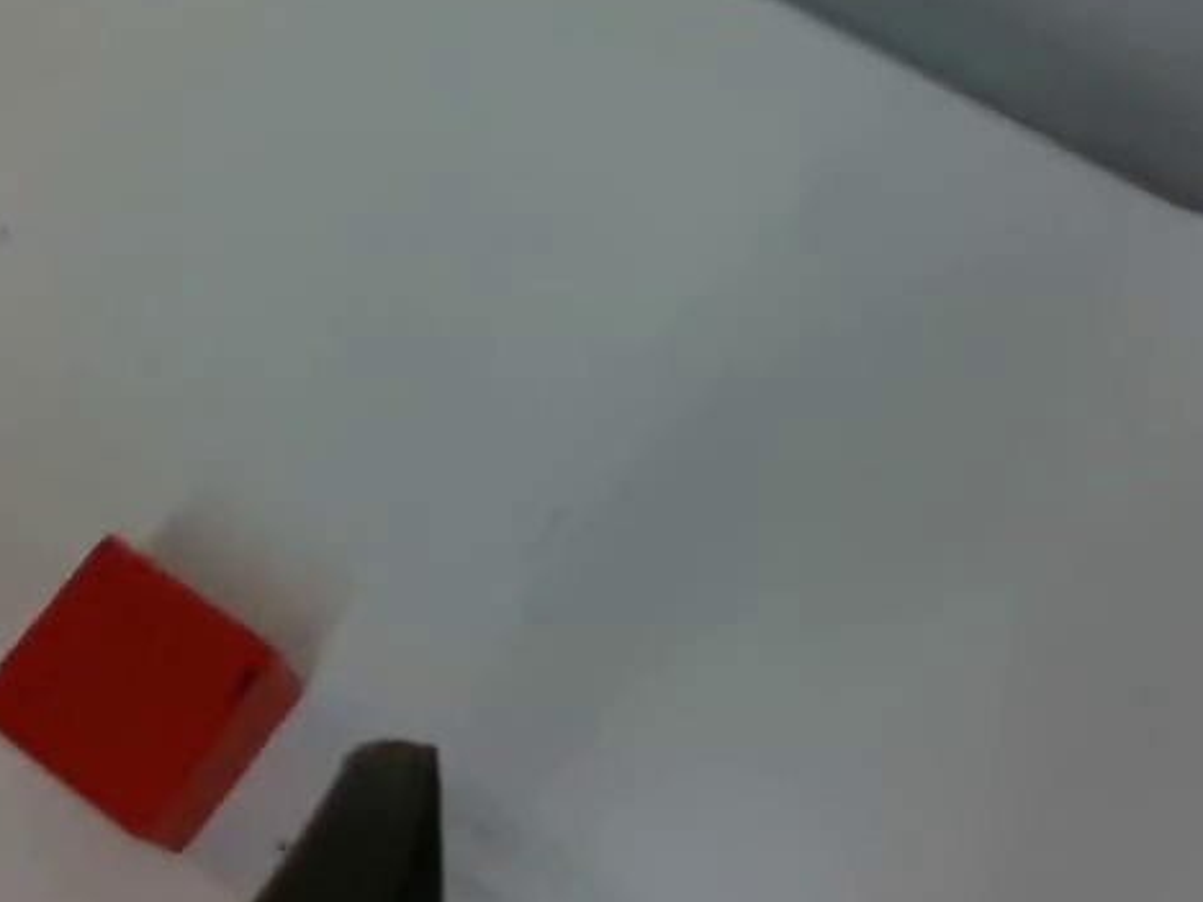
Give me the width of the red cube, please. (Unit: centimetres) Round it. Answer in JSON. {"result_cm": 6}
